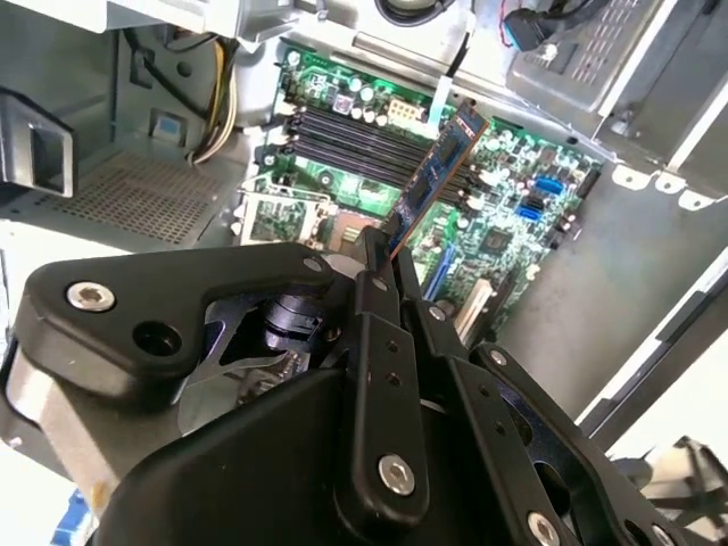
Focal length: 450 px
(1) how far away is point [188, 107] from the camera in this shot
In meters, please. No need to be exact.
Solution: 0.32 m
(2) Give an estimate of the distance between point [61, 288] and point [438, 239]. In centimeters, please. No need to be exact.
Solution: 32 cm
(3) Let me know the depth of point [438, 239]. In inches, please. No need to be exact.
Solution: 14 in
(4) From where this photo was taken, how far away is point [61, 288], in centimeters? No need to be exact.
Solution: 7 cm
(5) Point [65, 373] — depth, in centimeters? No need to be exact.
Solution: 6 cm
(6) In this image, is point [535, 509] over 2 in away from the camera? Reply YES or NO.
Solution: YES
